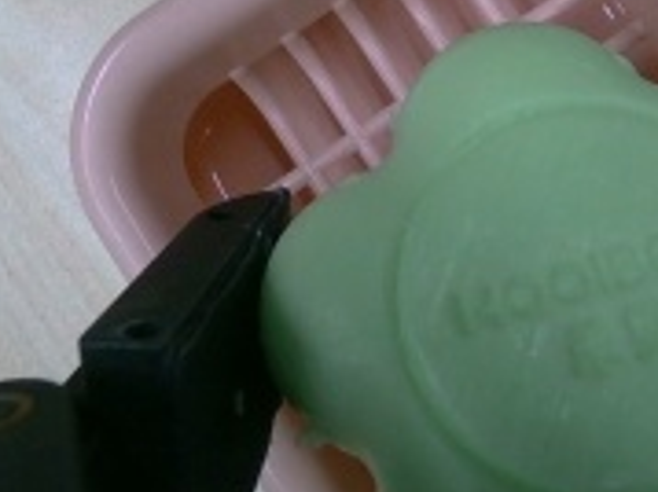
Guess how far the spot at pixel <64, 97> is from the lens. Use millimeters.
144 mm

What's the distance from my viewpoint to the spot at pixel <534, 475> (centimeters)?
6.8 cm

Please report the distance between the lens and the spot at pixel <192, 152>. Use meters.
0.118 m

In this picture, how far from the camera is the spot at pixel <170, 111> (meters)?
0.109 m

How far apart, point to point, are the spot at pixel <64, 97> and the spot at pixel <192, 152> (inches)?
1.5 in

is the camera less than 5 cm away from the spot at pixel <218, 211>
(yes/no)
no

